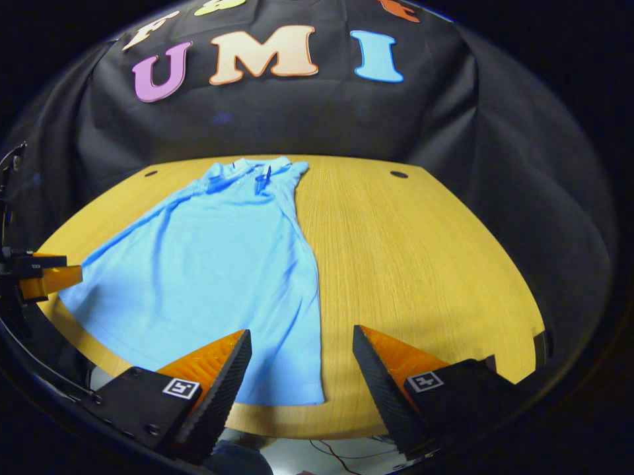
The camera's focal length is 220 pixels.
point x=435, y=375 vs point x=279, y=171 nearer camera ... Point x=435, y=375.
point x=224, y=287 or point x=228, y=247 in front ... Point x=224, y=287.
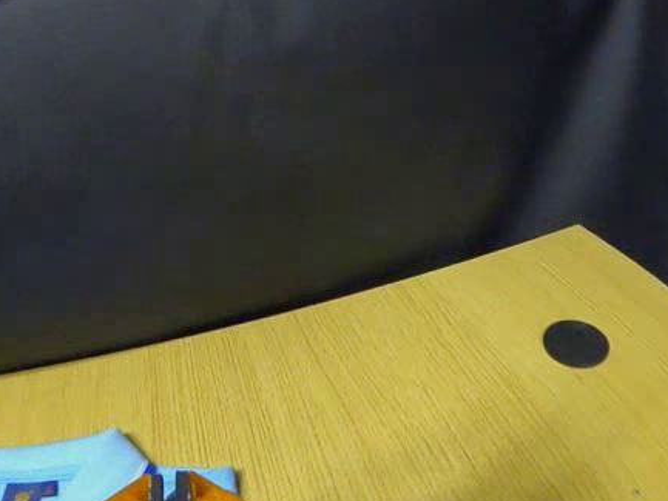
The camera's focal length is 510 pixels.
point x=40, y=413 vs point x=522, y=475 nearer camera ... Point x=522, y=475.
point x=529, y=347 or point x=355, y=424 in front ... Point x=355, y=424.
